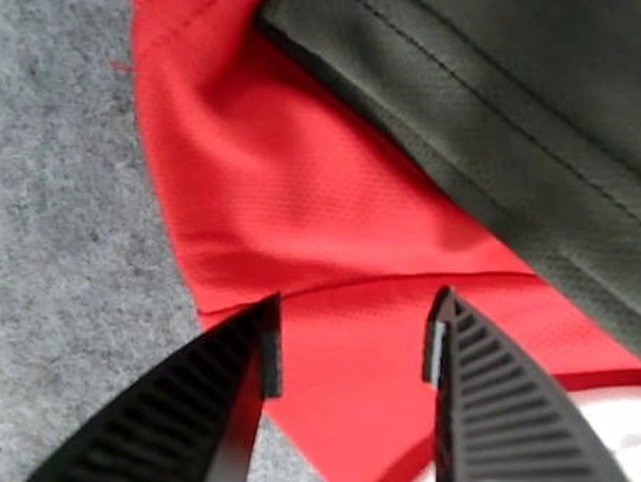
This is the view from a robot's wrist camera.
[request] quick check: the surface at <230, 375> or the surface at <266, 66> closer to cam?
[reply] The surface at <230, 375>
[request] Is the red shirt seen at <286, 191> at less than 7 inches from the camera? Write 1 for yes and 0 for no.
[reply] 1
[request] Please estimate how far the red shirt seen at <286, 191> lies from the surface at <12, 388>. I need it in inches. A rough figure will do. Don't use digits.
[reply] Four inches
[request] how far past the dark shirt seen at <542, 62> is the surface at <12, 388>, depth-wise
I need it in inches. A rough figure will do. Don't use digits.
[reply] Two inches
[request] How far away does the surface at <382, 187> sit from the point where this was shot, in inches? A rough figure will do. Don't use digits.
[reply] Five inches
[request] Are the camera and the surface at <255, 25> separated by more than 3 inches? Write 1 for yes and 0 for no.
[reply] 1
